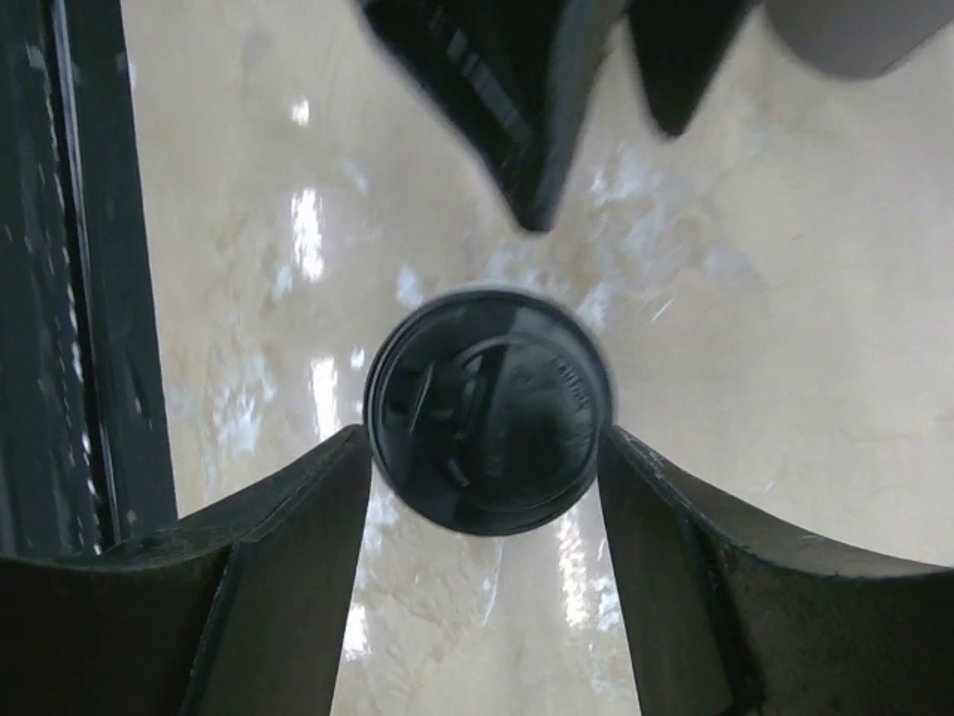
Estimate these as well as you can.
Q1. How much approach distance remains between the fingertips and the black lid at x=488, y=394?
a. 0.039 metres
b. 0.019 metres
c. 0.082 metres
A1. a

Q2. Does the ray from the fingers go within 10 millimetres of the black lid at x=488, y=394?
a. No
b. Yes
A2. a

